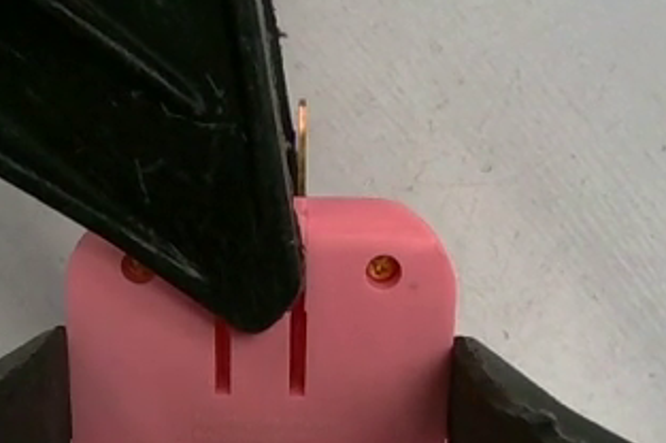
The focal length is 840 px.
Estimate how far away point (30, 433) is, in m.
0.12
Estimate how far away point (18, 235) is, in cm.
23.1
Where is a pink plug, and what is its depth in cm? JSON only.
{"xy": [262, 358], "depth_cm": 14.1}
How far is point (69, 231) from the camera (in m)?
0.23
